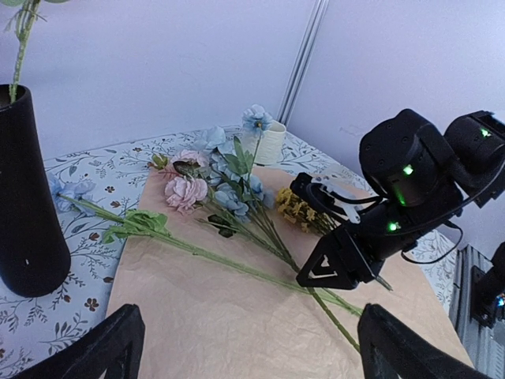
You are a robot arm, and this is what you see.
**Question:** After a 10 centimeters push forward along its pointing axis, is the end effector still shy of the black vase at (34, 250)?
**Answer:** no

**Question:** After a 30 centimeters push forward along its pointing axis, is the end effector still shy of the pale blue bloom at (256, 120)?
**Answer:** yes

**Question:** Is the pale blue bloom at (256, 120) leftward or rightward of the gripper?
**Answer:** right

**Question:** Need the left-right offset of the black vase wrt the fingertips. Report lengths in cm.
**Answer:** left by 20.7 centimeters

